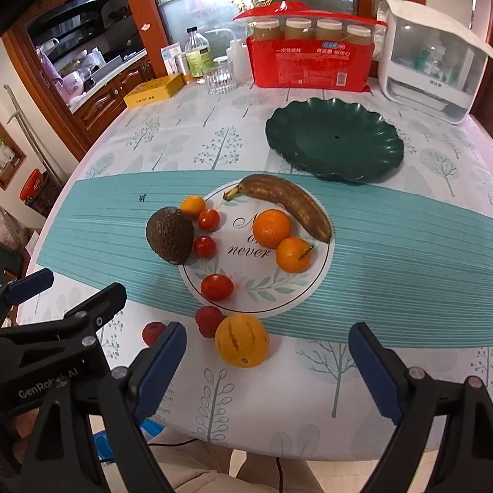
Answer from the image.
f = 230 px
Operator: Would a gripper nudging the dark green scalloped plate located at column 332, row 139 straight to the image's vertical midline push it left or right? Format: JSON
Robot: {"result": "left"}
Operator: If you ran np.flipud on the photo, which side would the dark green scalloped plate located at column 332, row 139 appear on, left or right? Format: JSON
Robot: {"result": "right"}
